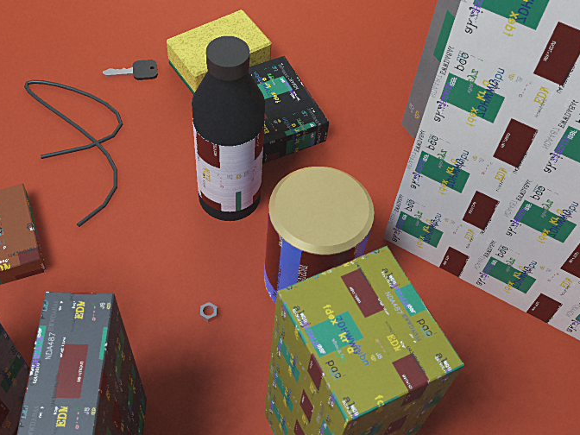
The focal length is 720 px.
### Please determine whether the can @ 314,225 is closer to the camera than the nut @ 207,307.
yes

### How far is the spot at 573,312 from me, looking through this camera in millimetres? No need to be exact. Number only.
558

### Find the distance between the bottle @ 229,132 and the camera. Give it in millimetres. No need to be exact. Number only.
522

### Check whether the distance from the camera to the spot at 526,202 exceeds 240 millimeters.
yes

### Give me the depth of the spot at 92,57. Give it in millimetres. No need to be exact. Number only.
717

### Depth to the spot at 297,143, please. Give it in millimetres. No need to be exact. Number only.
657

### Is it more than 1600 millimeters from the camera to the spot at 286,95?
no

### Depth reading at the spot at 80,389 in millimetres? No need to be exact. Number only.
358

